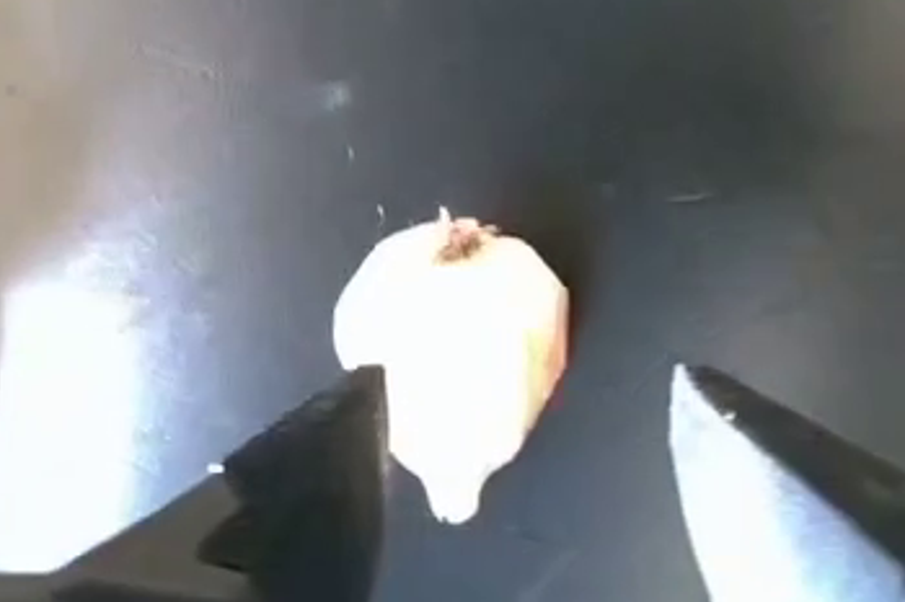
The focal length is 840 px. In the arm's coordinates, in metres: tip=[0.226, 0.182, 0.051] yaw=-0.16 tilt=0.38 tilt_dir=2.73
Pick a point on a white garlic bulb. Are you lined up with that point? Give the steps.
White garlic bulb: pixel (453, 352)
Spot straight below the gripper: (628, 288)
Error right in the image ≈ -0.023 m
Error up in the image ≈ -0.004 m
Image right, in the arm's axes = (cos(yaw), sin(yaw)) = (cos(-0.16), sin(-0.16)) = (0.987, -0.159)
Image up, in the arm's axes = (-sin(yaw), cos(yaw)) = (0.159, 0.987)
Move = error right × image right + error up × image up = -0.023 × (0.987, -0.159) + (-0.004) × (0.159, 0.987) = (-0.023, 0.000) m
New position = tip + move = (0.226, 0.182) + (-0.023, 0.000) = (0.203, 0.182) m
Distance to move = √((-0.023)² + 0.000²) = 0.023 m
Lined up (within 0.02 m)? 0.023 ≥ 0.02, so no
